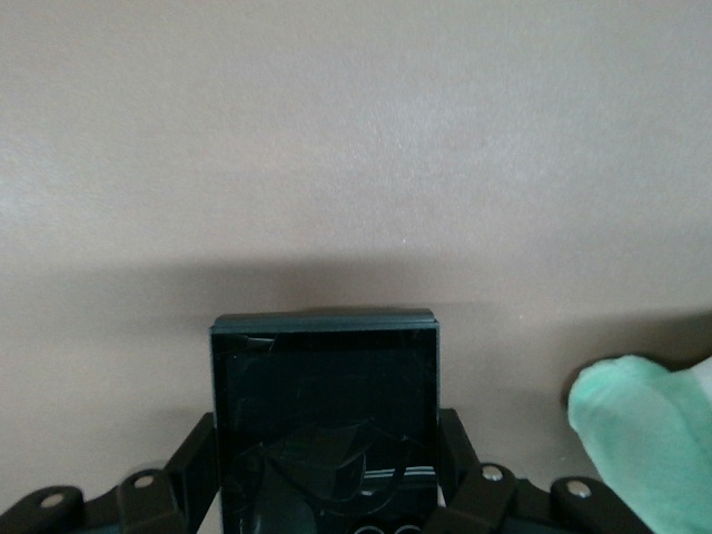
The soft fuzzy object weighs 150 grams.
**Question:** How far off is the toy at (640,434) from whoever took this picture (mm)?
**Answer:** 127 millimeters

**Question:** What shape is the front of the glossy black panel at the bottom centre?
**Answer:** The visible front of the panel looks rectangular.

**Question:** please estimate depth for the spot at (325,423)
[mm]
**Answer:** 138 millimeters

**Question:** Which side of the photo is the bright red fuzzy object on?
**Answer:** The fuzzy object at the right is light green, not bright red.

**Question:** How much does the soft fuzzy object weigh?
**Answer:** It weighs 150 grams.

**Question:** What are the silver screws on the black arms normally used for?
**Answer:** Screws are normally used to fasten parts together.

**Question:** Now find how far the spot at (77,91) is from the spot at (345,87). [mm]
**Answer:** 101 millimeters

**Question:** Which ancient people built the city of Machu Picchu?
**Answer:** The Inca built Machu Picchu.

